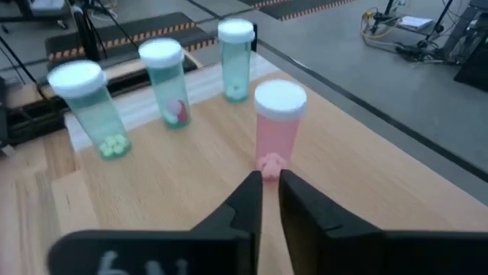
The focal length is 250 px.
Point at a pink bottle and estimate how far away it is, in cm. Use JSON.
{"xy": [280, 95], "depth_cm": 12.6}
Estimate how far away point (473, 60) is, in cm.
193.3
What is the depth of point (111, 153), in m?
0.17
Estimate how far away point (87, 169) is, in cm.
16.5
